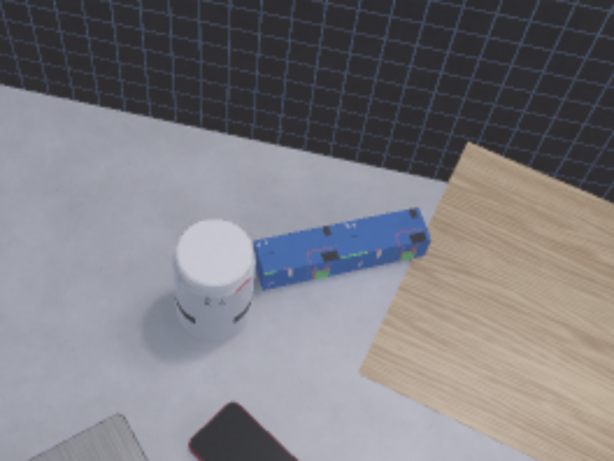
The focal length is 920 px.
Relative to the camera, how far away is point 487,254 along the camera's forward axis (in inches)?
42.18

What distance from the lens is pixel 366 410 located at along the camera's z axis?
3.166 feet

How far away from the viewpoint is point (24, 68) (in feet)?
4.88

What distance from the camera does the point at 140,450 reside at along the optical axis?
35.86 inches

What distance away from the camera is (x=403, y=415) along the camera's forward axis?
0.97 metres

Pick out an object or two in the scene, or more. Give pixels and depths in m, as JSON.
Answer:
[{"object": "jar", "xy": [215, 278], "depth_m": 0.879}]
